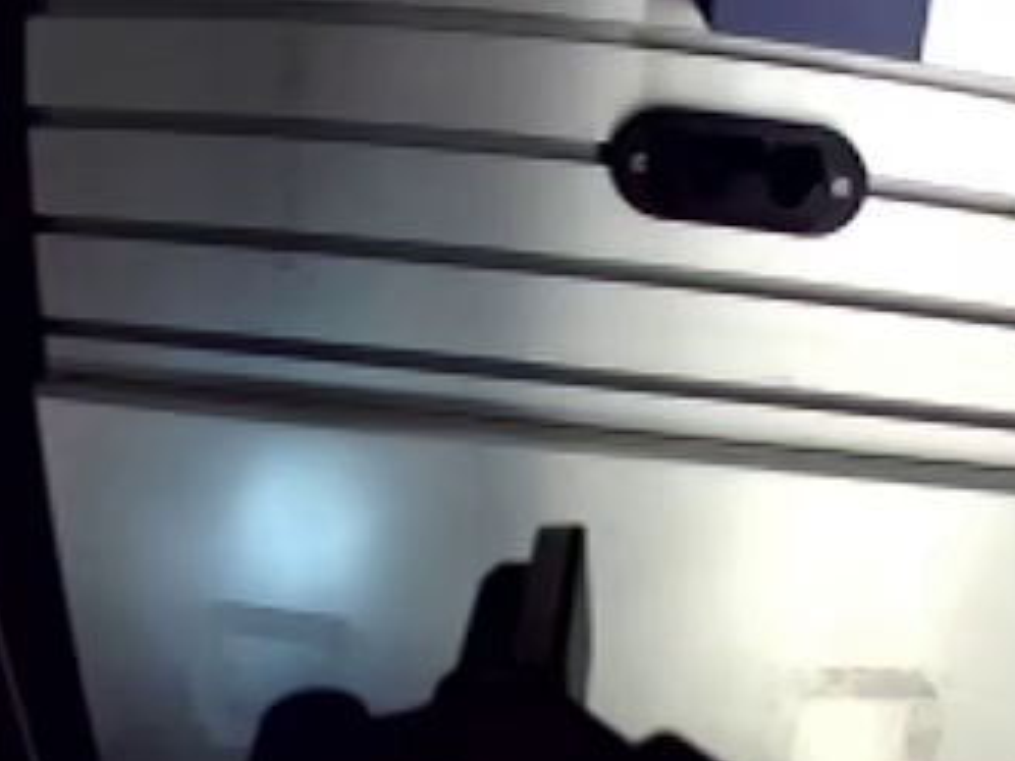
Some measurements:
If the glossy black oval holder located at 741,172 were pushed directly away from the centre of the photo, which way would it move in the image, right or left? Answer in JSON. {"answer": "right"}
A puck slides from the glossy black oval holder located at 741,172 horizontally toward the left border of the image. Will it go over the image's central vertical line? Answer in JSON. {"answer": "yes"}
